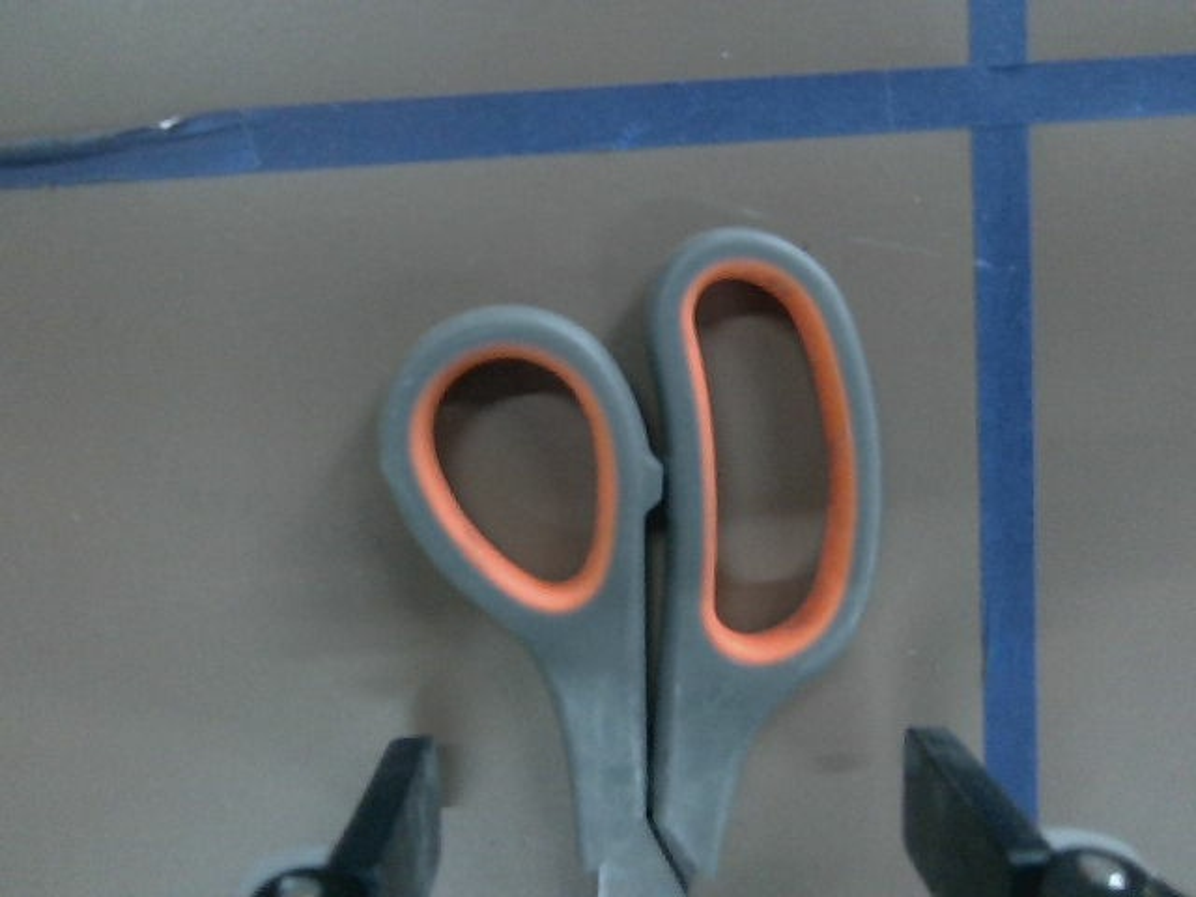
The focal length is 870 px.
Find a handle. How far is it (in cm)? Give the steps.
Location: (724, 677)
Edge pixels: (670, 552), (876, 551)
Span in the image = sqrt((876 - 670)^2 + (552 - 551)^2) = 206 px
Real span ≈ 3.6 cm
Depth = focal length * real span / span in the image = 870 * 3.6 / 206 = 15.2 cm
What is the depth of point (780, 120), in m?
0.142
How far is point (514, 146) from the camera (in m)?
0.139
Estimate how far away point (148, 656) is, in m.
0.144
